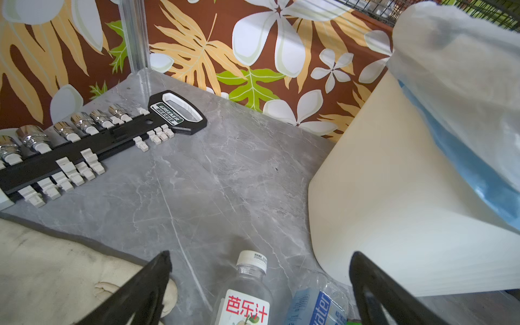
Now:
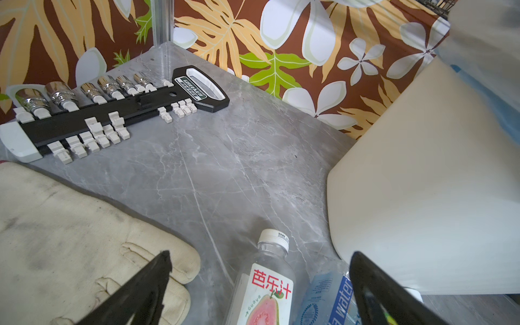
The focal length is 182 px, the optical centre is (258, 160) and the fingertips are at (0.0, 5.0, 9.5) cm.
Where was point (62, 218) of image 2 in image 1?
[31, 266]
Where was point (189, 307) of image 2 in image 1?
out of view
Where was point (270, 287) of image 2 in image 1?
[245, 313]
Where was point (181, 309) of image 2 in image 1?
out of view
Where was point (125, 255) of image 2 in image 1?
[98, 296]
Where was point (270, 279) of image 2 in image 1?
[245, 304]
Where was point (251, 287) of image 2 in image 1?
[226, 315]
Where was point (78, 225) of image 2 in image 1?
[49, 271]
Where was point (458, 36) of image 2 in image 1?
[399, 54]
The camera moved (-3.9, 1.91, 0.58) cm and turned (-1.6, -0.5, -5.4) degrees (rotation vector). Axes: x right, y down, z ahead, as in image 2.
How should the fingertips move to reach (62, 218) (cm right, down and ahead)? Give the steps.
Same point in image 1: (31, 266)
Lens distortion: small
Without the rotation = (31, 266) rotated by (1.6, 0.5, 5.4) degrees = (30, 237)
Disparity in x = 30 − 62 = -32 px
Pixels from centre = 30 − 258 = -228 px
Depth = (focal length × move right − pixels from centre × move ahead) ÷ disparity = (182 × (-3.9) − (-228) × 0.58) ÷ (-32) = (-709.8 − (-132.24)) ÷ (-32) = -577.56 ÷ (-32) = 18.0 cm
Right of the camera ≈ -19.5 cm
Down from the camera ≈ 5.4 cm
From the fingertips = (right, down, depth) − fingertips = (-19.5, 5.4, 18.0) − (0.0, 5.0, 9.5) = (-19.5, 0.4, 8.5) cm
Would closing now pinch that exact spot? no
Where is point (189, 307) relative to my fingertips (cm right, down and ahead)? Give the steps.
Same point in image 1: out of view, so can't triangulate
Estimated depth ≈ 19.0 cm
Right of the camera ≈ -7.2 cm
Down from the camera ≈ 14.4 cm
From the fingertips = (right, down, depth) − fingertips = (-7.2, 14.4, 19.0) − (0.0, 5.0, 9.5) = (-7.2, 9.4, 9.5) cm
Would closing now pinch that exact spot? no
